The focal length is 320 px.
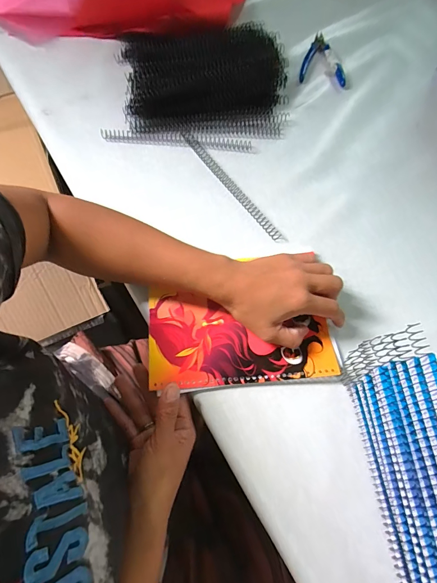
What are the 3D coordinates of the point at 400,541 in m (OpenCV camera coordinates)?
(0.153, 0.209, 0.268)

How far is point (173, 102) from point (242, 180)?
15.1 centimetres

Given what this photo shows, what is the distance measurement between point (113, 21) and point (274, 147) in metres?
0.351

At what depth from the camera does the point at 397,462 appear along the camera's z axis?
0.270m

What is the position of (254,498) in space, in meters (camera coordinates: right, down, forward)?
(0.034, 0.199, 0.307)

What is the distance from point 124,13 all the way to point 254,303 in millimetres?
527

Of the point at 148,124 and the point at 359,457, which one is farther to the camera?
the point at 148,124

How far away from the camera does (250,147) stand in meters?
0.455

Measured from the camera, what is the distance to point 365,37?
516mm

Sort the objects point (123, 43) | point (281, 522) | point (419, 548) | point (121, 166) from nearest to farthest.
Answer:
point (419, 548) < point (281, 522) < point (121, 166) < point (123, 43)

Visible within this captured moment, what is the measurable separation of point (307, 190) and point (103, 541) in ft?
1.403

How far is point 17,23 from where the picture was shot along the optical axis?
1.752 ft

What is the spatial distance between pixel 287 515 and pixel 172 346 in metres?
0.195

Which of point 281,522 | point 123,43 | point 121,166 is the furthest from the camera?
point 123,43

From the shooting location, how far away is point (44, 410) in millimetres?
231

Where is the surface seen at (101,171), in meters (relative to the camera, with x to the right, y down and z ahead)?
(-0.165, -0.169, 0.450)

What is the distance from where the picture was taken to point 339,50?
0.514m

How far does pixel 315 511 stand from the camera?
30.0cm

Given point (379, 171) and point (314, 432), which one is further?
point (379, 171)

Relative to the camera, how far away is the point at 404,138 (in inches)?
18.35

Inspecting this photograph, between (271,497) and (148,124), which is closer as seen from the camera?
(271,497)

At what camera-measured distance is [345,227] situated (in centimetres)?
41.3

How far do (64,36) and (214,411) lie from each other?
0.642m
